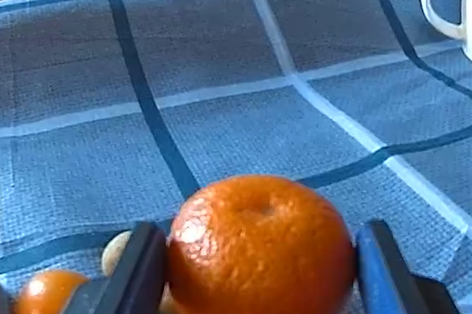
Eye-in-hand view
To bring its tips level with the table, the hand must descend 7.2 centimetres.
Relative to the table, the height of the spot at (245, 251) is 8.6 centimetres.
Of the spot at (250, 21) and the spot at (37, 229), the spot at (250, 21) is higher.
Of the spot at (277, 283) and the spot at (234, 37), the spot at (234, 37) is lower.
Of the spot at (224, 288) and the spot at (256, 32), the spot at (224, 288) is higher.
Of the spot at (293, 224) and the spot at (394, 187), the spot at (394, 187) is lower.
